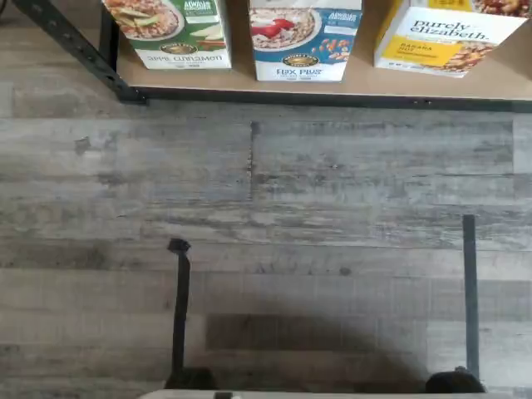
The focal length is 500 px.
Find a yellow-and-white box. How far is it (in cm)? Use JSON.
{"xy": [442, 37], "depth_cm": 61.6}
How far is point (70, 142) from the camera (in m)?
0.834
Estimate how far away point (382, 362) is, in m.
0.797
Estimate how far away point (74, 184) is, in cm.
83.0
